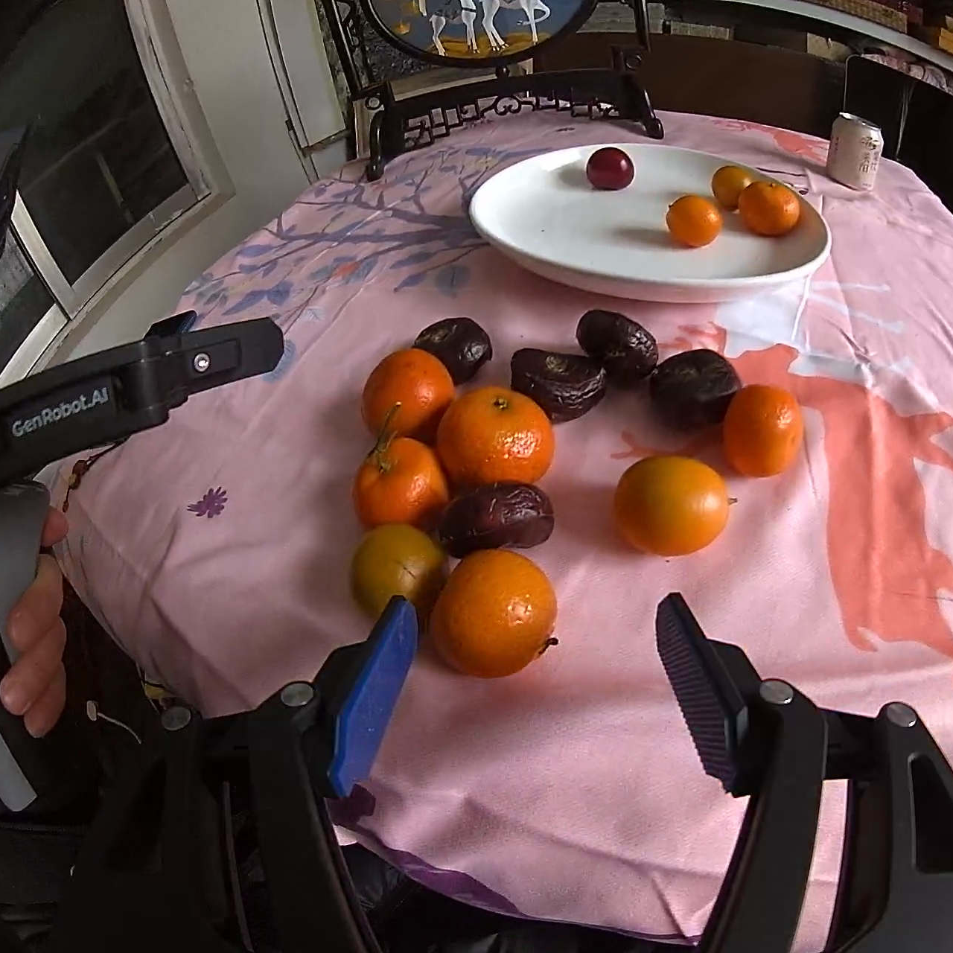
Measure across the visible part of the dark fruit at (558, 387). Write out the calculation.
Real span ≈ 4.1 cm
Endpoints: (511, 381), (605, 393)
Span in the image = √((605 − 511)² + (393 − 381)²) = 95 px
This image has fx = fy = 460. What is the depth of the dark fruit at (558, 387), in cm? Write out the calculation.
Distance from the camera = focal length × real span ÷ span in the image = 460 × 4.1 ÷ 95 = 19.9 cm
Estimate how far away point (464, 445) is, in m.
0.166
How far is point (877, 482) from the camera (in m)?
0.166
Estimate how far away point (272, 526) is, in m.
0.190
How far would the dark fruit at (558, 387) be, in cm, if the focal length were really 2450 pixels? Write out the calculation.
Distance from the camera = focal length × real span ÷ span in the image = 2450 × 4.1 ÷ 95 = 105.7 cm
